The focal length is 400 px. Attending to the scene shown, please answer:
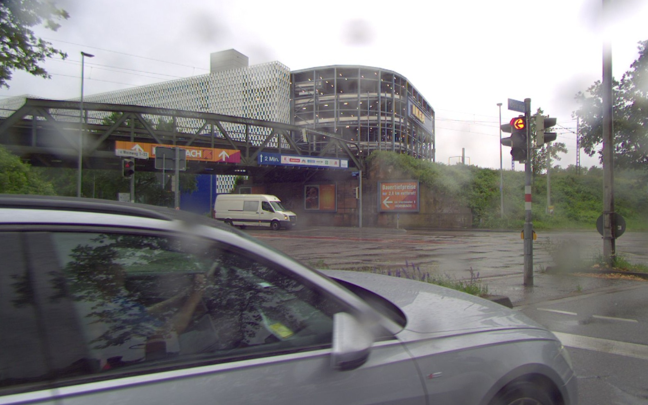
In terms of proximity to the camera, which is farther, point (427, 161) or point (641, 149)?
point (641, 149)

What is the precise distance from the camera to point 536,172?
43285mm

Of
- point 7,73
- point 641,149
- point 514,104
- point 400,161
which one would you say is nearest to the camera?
point 514,104

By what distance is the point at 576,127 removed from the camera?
5660 cm

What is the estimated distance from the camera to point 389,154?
38.1 m

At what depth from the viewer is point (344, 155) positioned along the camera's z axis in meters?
38.3

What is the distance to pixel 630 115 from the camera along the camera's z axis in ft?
151

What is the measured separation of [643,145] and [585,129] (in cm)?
654

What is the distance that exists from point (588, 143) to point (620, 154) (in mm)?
4228

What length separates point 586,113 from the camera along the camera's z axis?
51282mm

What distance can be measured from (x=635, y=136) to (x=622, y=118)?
2.49 m

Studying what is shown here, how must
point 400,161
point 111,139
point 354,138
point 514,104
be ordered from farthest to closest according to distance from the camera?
point 354,138 > point 400,161 > point 111,139 > point 514,104

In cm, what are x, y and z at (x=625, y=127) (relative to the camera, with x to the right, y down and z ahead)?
(3582, -855, 4665)

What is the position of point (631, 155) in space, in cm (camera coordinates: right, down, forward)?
(4195, -609, 5343)

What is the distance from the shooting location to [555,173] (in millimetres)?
52257

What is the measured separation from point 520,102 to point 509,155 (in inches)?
39.6

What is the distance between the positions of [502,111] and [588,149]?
53136mm

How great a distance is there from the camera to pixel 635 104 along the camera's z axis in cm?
4682

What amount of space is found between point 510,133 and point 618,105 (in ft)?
191

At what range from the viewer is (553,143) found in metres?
41.5

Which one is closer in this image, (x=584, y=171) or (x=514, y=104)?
(x=514, y=104)

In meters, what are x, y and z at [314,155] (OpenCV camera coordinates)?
(-0.80, -4.10, 36.79)

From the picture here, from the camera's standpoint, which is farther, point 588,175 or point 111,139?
point 588,175
